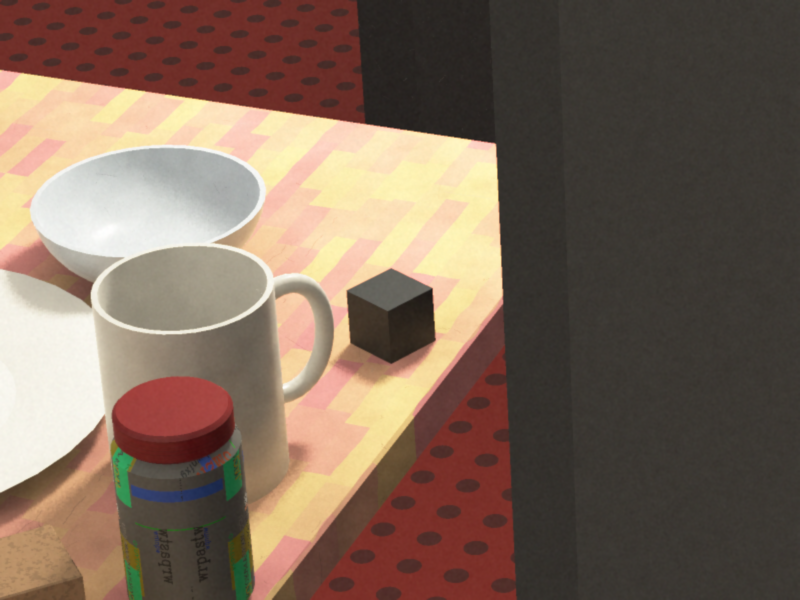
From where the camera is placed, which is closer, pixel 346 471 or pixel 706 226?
pixel 706 226

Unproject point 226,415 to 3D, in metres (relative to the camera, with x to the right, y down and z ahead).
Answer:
(-0.078, 0.052, 1.430)

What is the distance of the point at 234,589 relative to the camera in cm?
146.4

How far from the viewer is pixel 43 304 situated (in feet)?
5.612

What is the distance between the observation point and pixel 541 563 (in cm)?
93.7

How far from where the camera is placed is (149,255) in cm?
156.9

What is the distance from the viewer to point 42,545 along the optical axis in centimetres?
144.0

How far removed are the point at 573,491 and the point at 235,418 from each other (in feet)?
2.044

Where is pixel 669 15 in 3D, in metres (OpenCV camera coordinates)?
(0.079, -0.084, 0.930)

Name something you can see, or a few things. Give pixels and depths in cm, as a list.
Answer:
- block (391,315): 165.0 cm
- mug (214,351): 150.6 cm

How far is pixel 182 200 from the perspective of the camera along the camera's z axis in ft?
5.911

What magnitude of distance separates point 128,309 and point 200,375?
82mm

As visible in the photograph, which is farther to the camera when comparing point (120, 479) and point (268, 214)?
point (268, 214)

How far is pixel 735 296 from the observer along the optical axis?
1.042 metres

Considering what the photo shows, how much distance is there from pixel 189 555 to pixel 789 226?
444 mm

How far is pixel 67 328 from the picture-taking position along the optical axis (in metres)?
1.688

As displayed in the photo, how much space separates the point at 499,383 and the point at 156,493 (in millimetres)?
1811

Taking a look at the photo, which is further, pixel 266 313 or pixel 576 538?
pixel 266 313
